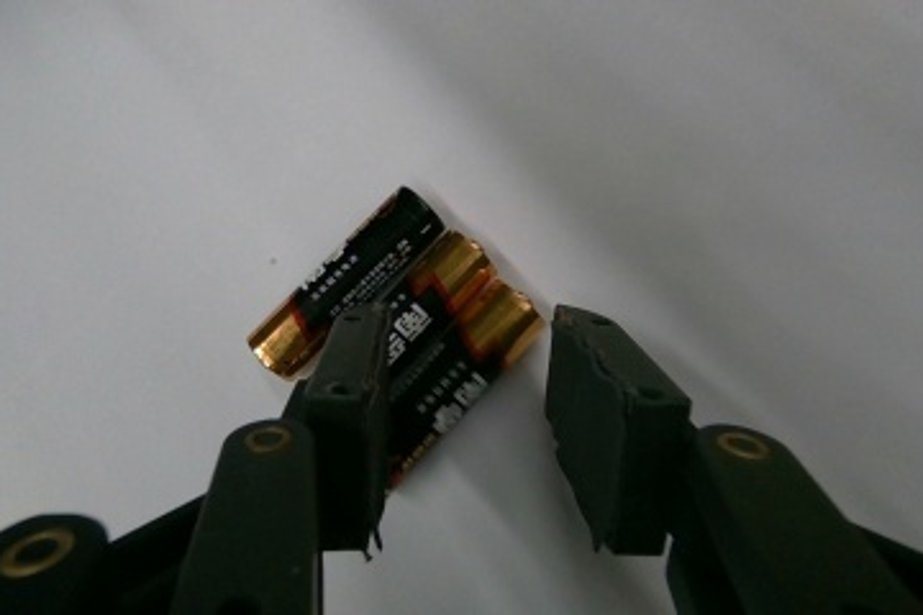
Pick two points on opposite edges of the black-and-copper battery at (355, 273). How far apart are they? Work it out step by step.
Real size: about 4.9 cm
Endpoints: (265, 365), (426, 203)
Apparent size = sqrt((426 - 265)^2 + (365 - 203)^2) = 228 px
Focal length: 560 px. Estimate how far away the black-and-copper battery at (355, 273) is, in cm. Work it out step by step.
Depth = focal length * real size / apparent size = 560 * 4.9 / 228 = 12.0 cm
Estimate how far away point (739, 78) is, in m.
0.122
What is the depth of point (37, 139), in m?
0.162
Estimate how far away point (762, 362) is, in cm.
10.9
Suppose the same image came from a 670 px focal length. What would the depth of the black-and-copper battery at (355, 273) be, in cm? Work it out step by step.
Depth = focal length * real size / apparent size = 670 * 4.9 / 228 = 14.4 cm
